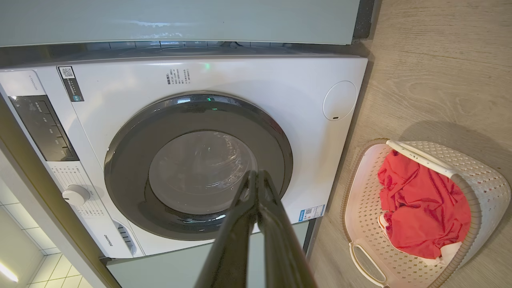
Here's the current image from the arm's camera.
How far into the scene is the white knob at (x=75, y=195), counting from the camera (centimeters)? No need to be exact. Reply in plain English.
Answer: The distance between the lens and the white knob at (x=75, y=195) is 47 cm.
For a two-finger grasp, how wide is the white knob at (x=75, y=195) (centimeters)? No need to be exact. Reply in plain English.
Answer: Side to side, the width of the white knob at (x=75, y=195) is about 6 cm.
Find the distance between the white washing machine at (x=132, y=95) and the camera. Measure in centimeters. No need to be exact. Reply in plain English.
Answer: Along the camera's viewing axis, the white washing machine at (x=132, y=95) is 41 cm out.
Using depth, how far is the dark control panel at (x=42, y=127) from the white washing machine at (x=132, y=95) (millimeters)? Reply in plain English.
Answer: A straight line from the dark control panel at (x=42, y=127) to the white washing machine at (x=132, y=95) would be 206 mm long.
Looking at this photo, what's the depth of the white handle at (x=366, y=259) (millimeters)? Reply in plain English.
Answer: The white handle at (x=366, y=259) has a depth from the camera of 457 mm.
